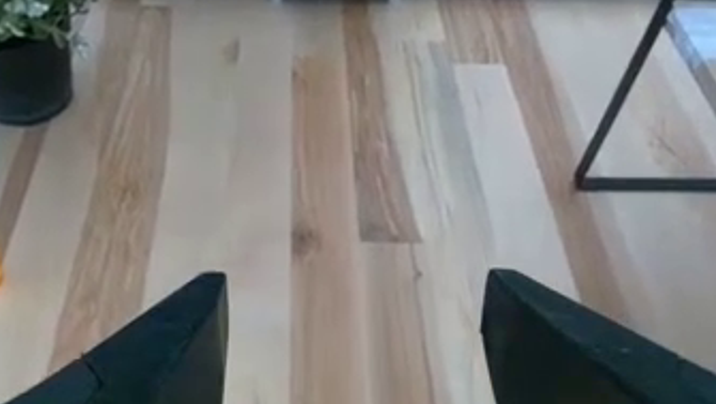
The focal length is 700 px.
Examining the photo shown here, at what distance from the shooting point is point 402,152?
1.654ft

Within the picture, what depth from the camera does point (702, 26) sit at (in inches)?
14.73

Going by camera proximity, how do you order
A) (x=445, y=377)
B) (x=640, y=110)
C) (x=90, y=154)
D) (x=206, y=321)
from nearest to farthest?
(x=206, y=321), (x=445, y=377), (x=90, y=154), (x=640, y=110)

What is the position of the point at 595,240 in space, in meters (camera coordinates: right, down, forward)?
(0.152, 0.025, 0.467)

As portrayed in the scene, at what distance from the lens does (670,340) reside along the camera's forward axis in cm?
42.2

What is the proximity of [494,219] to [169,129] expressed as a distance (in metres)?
0.238

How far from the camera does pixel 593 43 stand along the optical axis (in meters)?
0.612

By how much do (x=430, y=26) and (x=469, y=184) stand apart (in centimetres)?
18.5

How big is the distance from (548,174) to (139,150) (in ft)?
0.949

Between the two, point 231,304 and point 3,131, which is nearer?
point 231,304

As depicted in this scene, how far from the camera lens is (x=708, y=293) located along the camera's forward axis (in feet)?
1.468

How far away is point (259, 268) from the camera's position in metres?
0.426

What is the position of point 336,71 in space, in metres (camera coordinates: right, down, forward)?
(-0.019, -0.105, 0.556)

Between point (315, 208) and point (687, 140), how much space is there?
0.949 feet

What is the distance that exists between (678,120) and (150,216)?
1.322ft

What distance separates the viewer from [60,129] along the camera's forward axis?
0.487 metres

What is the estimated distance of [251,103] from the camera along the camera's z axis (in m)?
0.522

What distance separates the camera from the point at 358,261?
0.436 m

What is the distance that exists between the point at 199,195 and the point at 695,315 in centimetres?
31.6

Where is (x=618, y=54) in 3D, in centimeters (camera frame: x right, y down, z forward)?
(21.8, -12.5, 60.5)

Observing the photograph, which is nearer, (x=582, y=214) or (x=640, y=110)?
(x=582, y=214)

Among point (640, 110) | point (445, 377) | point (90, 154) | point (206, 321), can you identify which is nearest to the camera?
point (206, 321)
